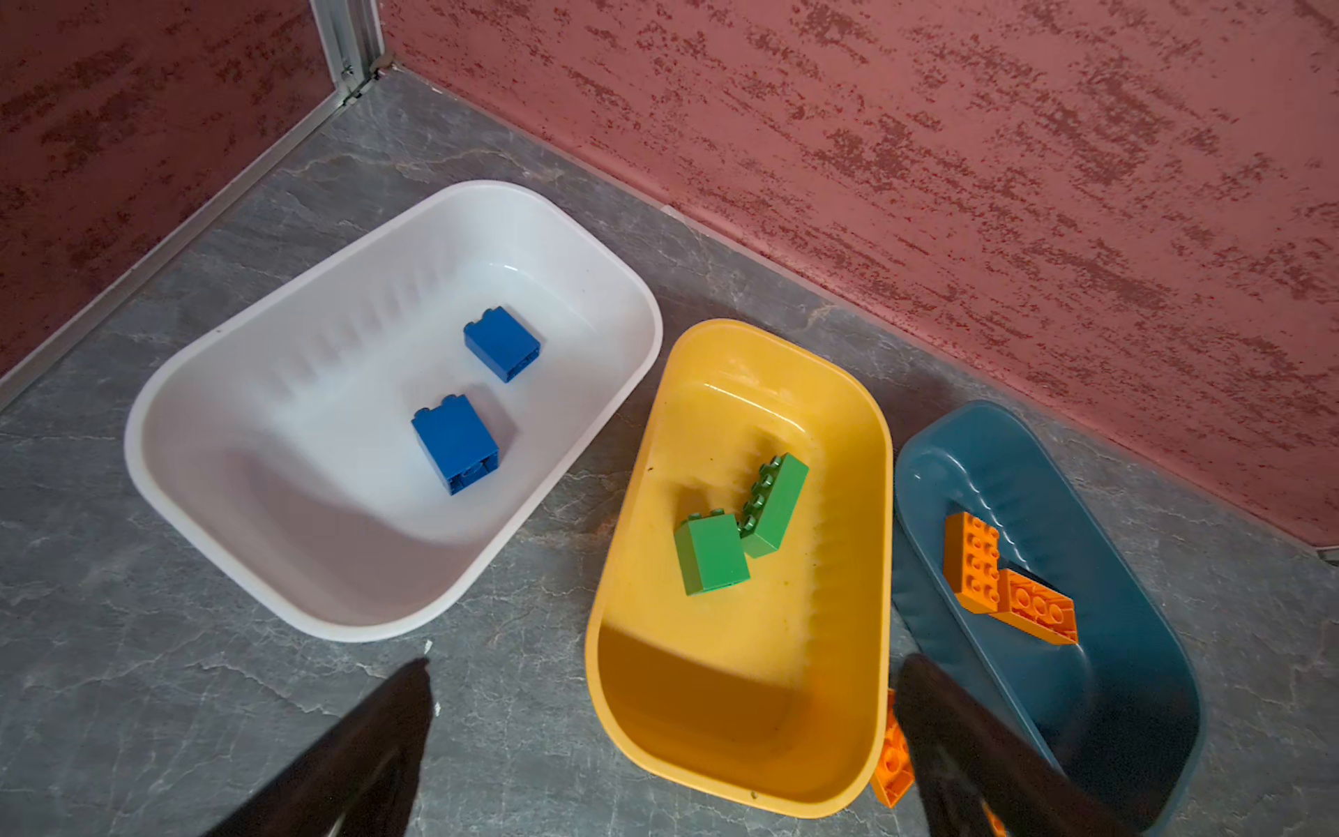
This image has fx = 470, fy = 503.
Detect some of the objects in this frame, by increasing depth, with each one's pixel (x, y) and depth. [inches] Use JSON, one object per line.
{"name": "blue toy brick", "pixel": [462, 450], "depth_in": 10.4}
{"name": "white plastic bin", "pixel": [280, 442], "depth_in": 10.4}
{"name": "green toy brick", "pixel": [711, 556], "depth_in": 11.1}
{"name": "yellow plastic bin", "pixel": [768, 691], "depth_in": 11.5}
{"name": "green toy brick", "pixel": [763, 526], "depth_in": 11.8}
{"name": "blue toy brick", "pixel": [497, 338], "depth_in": 12.3}
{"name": "dark blue plastic bin", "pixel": [1119, 711], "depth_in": 13.6}
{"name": "orange toy brick", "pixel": [971, 560], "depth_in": 14.0}
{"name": "orange toy brick", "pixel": [1028, 605], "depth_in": 14.0}

